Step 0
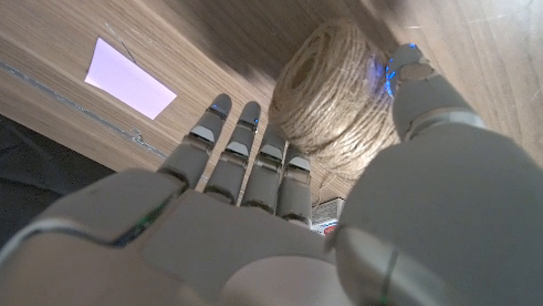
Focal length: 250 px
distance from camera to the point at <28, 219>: 485 mm
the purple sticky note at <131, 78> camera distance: 249 mm
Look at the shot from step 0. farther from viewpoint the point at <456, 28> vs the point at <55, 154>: The point at <55, 154>
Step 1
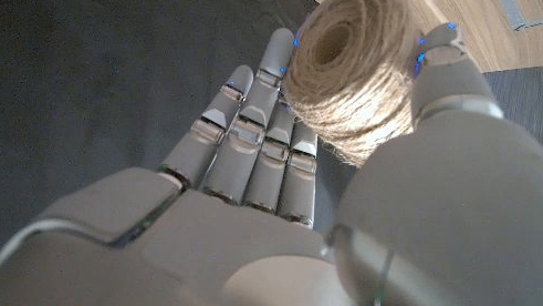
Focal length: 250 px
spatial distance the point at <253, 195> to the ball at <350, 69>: 64 mm
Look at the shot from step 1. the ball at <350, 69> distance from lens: 100 mm
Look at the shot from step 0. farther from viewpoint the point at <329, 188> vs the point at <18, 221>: The point at <18, 221>
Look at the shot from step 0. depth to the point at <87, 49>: 236 mm
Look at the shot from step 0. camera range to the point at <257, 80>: 204 mm
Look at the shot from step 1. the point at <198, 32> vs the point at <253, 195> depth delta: 260 mm
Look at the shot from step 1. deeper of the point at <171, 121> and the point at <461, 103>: The point at <171, 121>
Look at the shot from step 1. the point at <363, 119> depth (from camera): 105 mm
